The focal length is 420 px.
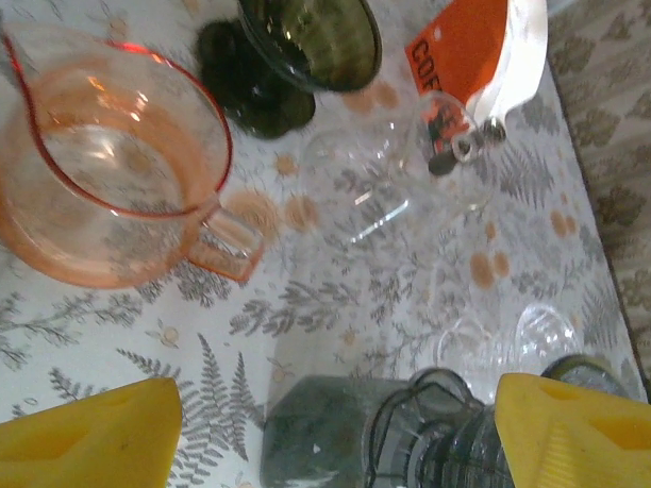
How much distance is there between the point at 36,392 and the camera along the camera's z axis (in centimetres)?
19.1

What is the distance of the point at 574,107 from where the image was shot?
0.725m

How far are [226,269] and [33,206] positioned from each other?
0.331ft

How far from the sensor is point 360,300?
12.60 inches

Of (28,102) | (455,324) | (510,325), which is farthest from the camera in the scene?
(510,325)

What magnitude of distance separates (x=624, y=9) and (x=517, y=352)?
2.029 ft

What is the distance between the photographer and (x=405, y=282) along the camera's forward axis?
356 mm

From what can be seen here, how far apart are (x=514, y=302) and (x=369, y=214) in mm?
217

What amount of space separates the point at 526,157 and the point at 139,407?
0.586 m

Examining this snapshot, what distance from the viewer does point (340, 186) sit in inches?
13.31

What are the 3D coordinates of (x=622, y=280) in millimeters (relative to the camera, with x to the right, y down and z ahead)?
(491, 60, 672)

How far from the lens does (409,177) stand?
39.4cm

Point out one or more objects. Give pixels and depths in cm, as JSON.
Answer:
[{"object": "orange pitcher", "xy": [104, 168], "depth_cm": 23.3}]

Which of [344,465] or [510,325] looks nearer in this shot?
[344,465]

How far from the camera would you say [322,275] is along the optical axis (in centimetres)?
30.6

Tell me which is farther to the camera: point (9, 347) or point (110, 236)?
point (110, 236)

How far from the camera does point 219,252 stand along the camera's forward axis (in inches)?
8.33

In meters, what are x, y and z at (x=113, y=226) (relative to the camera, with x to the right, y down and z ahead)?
(-0.117, -0.009, 0.228)
